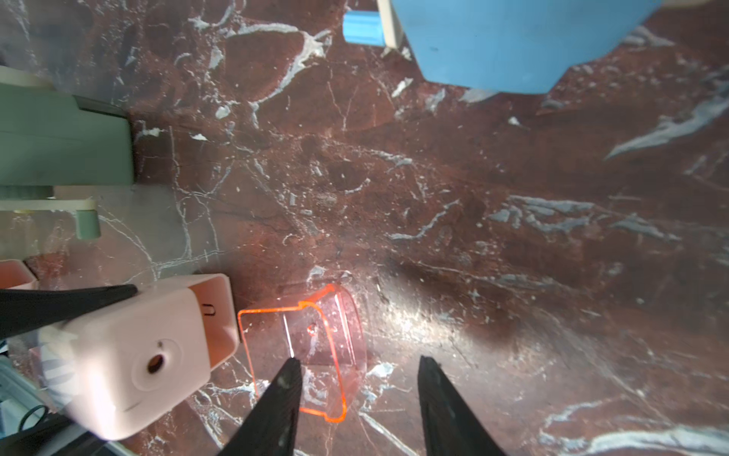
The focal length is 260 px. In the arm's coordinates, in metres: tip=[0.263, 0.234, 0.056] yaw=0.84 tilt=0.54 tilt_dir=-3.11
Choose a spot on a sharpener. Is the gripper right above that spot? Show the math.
Sharpener: at (137, 356)
Going straight down, the gripper lands at: (393, 318)
Gap right in the image ≈ -0.105 m
Gap up in the image ≈ -0.010 m
Image right, in the arm's axes = (cos(yaw), sin(yaw)) = (cos(0.84), sin(0.84)) = (0.667, 0.745)
Image up, in the arm's axes = (-sin(yaw), cos(yaw)) = (-0.745, 0.667)
Move = gap right × image right + gap up × image up = -0.105 × (0.667, 0.745) + (-0.010) × (-0.745, 0.667) = (-0.063, -0.085) m
Goal = tip + move = (0.263, 0.234) + (-0.063, -0.085) = (0.200, 0.149) m
Distance to move = √((-0.063)² + (-0.085)²) = 0.106 m
Lined up (within 0.02 m)? 0.106 ≥ 0.02, so no
